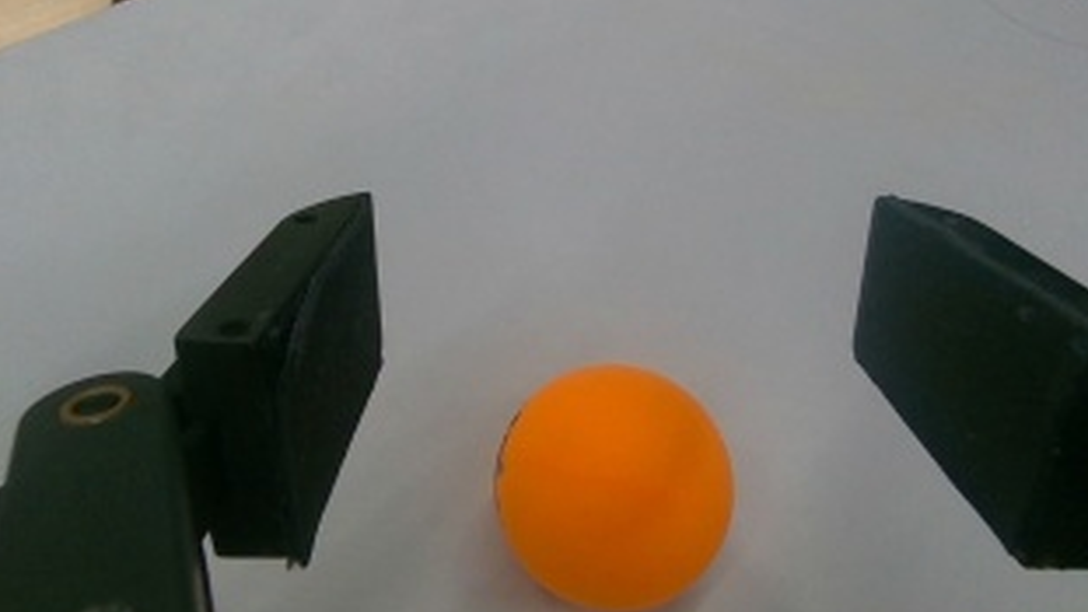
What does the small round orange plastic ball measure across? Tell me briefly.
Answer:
Just about 1.5 inches.
